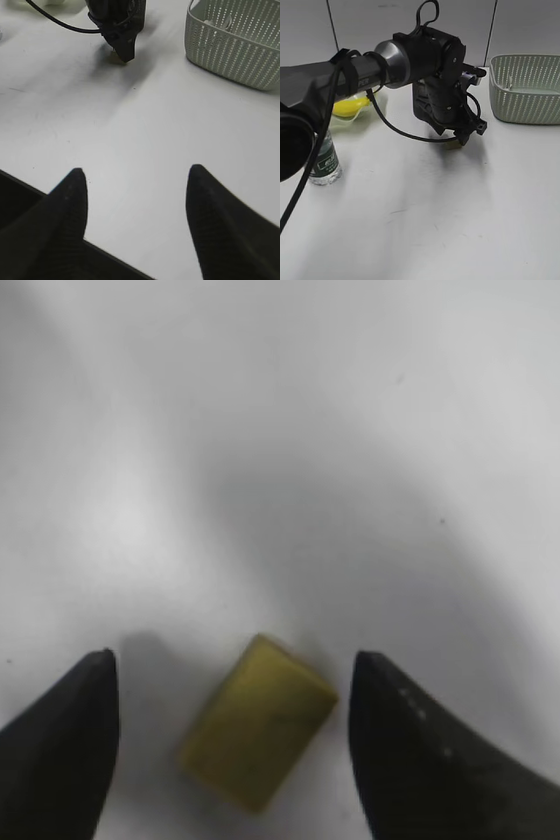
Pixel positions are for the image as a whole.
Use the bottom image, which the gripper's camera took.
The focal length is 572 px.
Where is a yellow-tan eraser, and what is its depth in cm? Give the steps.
Pixel: (258, 723)
Opposite edges: (213, 787), (301, 661)
Apparent span = √((301 - 213)² + (787 - 661)²) = 154 px
True span ≈ 3.5 cm
Depth = focal length · true span / apparent span = 572 · 3.5 / 154 = 13.0 cm
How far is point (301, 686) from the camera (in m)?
0.130
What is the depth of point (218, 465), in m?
0.138
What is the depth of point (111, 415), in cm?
13.7
